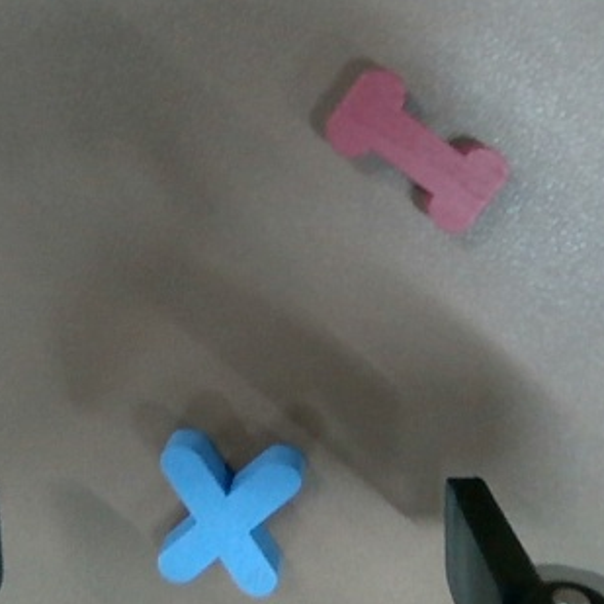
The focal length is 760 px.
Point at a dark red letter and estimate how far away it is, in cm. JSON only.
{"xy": [415, 151], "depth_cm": 13.8}
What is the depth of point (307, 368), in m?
0.153
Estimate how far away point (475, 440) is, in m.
0.153
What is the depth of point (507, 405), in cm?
15.0
